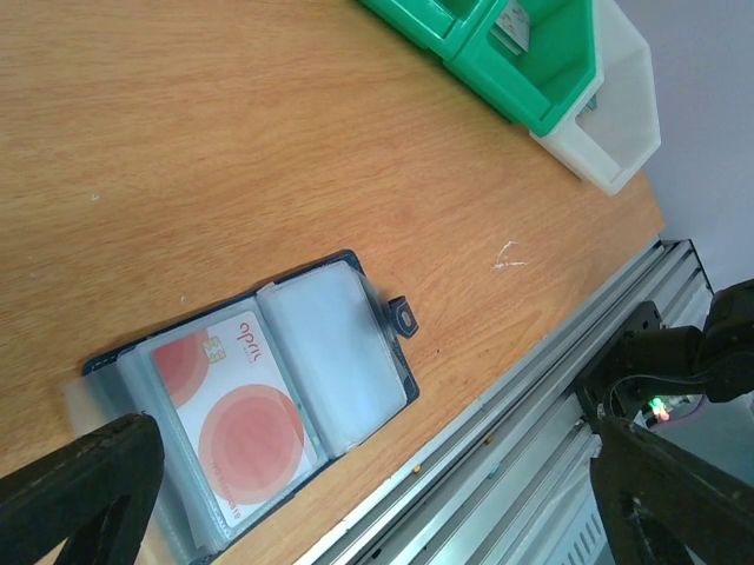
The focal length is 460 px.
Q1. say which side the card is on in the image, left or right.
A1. Left

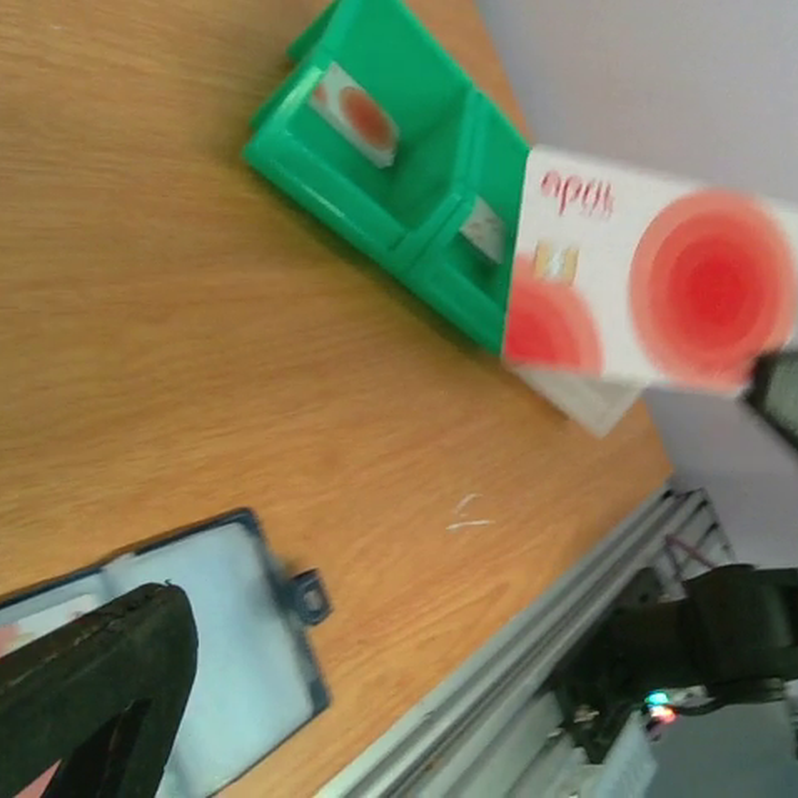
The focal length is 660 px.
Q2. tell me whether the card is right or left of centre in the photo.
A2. Right

